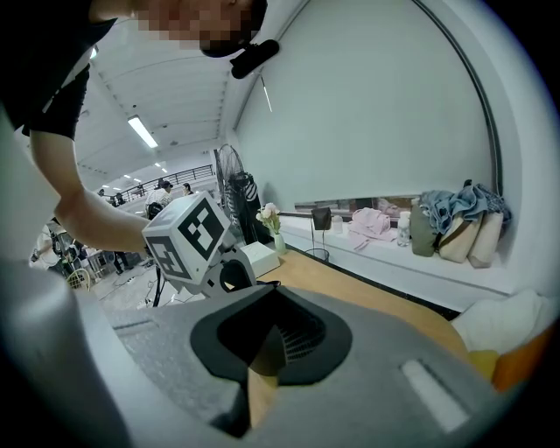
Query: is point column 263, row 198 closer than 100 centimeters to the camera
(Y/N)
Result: N
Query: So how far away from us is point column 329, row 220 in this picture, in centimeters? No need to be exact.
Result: 108 centimeters
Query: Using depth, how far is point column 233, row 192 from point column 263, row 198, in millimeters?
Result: 626 millimeters
